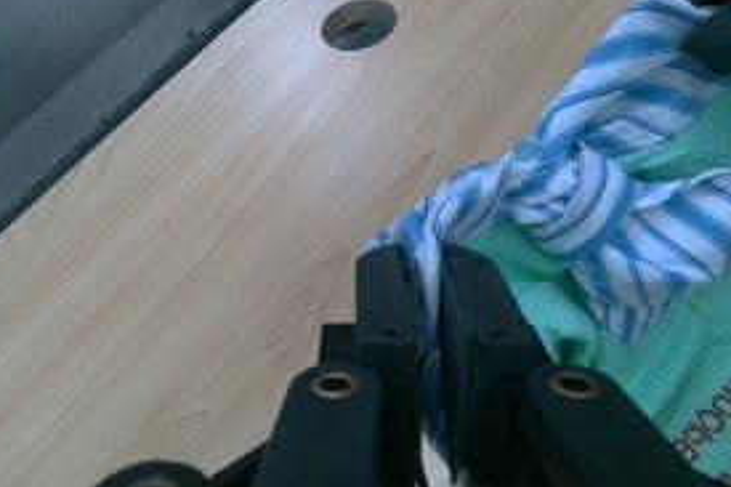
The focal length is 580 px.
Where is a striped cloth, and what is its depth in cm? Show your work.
Location: (644, 238)
Edges: (535, 131), (679, 292)
Span in the image = √((679 - 535)² + (292 - 131)²) = 216 px
True span ≈ 4.2 cm
Distance from the camera = focal length · true span / span in the image = 580 · 4.2 / 216 = 11.3 cm
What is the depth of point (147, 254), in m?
0.308
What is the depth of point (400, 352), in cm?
7.5
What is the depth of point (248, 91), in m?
0.355
